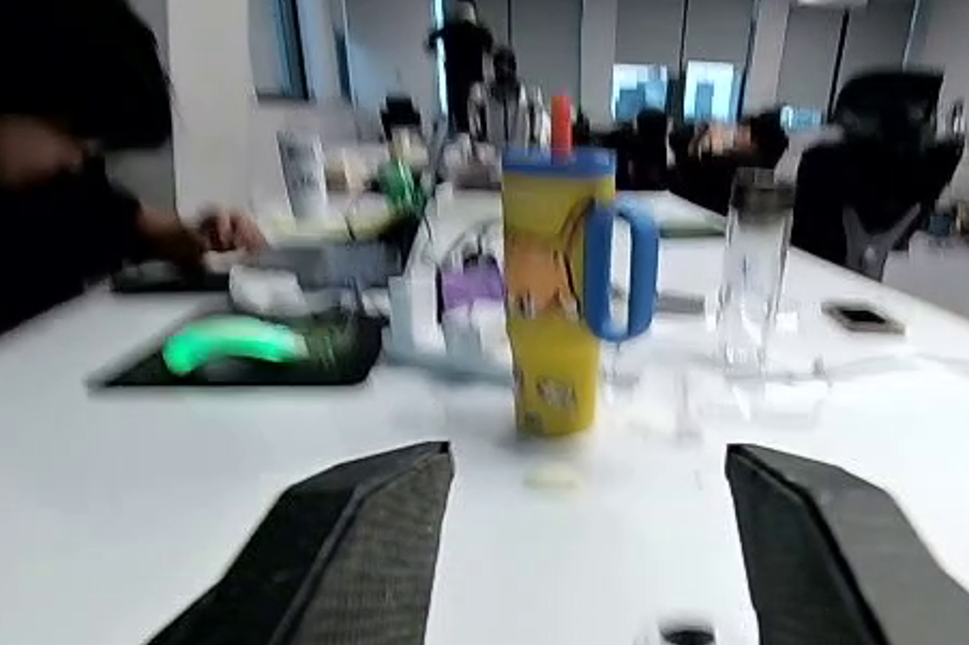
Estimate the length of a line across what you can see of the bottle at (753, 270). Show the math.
True span ≈ 6.0 cm
Edge pixels: (723, 266), (782, 274)
Span in pixels = √((782 - 723)² + (274 - 266)²) = 60 px
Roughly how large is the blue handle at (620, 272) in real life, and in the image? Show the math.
True span ≈ 9.7 cm
Edge pixels: (619, 342), (623, 202)
Span in pixels = √((623 - 619)² + (342 - 202)²) = 140 px
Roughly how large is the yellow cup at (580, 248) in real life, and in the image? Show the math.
True span ≈ 20.8 cm
Edge pixels: (578, 151), (586, 427)
Span in pixels = √((586 - 578)² + (427 - 151)²) = 276 px
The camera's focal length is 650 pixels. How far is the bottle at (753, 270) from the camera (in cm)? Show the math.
Depth = focal length × true span / span in pixels = 650 × 6.0 / 60 = 65.0 cm
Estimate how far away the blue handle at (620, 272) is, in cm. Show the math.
Depth = focal length × true span / span in pixels = 650 × 9.7 / 140 = 45.0 cm
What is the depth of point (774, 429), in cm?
55.1
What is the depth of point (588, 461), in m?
0.49
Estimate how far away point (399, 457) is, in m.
0.09
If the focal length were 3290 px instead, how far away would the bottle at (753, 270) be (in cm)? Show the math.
Depth = focal length × true span / span in pixels = 3290 × 6.0 / 60 = 329.0 cm
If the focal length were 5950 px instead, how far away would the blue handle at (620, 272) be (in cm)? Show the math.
Depth = focal length × true span / span in pixels = 5950 × 9.7 / 140 = 412.2 cm
